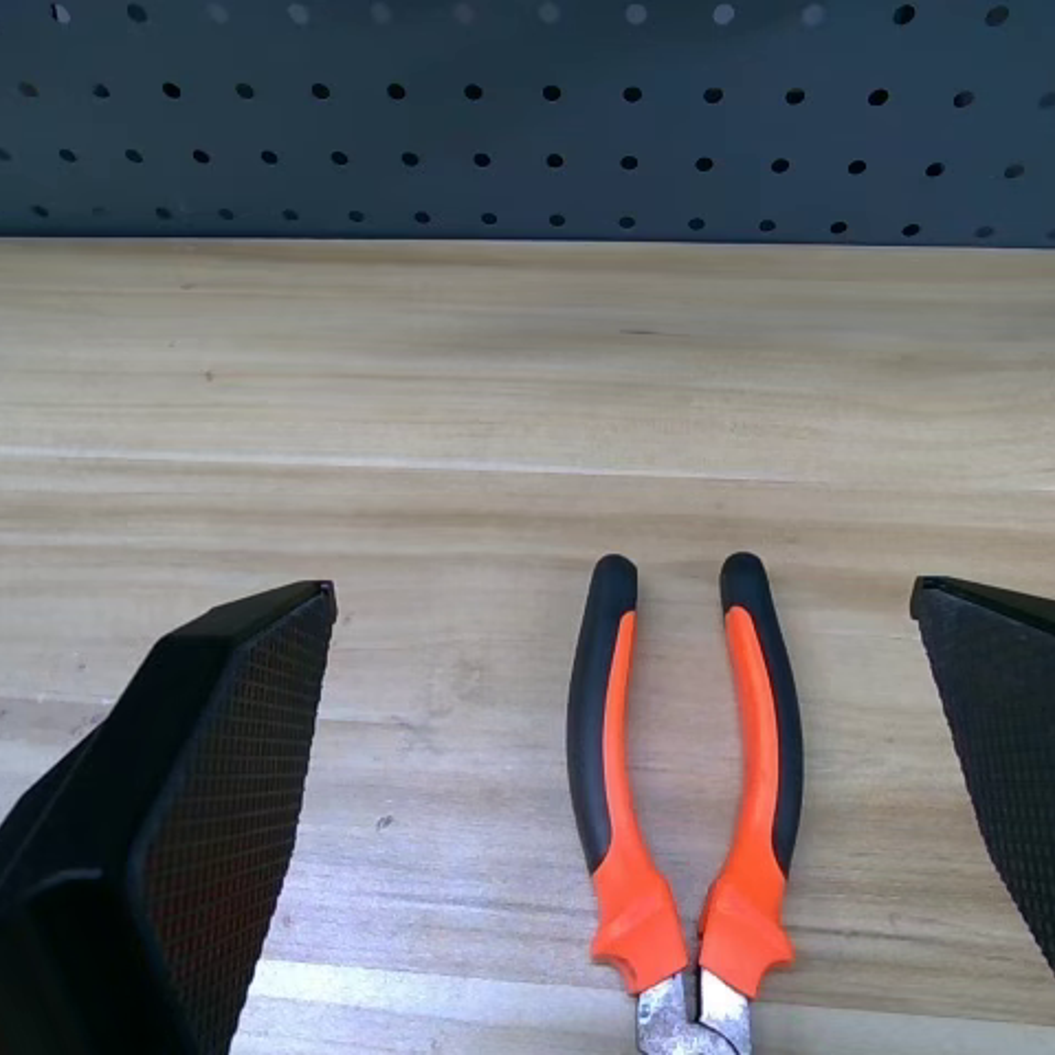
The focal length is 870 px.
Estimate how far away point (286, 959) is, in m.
0.190
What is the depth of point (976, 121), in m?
0.288
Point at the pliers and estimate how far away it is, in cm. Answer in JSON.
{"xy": [748, 944], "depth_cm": 17.1}
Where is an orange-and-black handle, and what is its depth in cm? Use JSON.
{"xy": [640, 933], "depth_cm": 17.3}
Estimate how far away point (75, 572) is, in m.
0.245
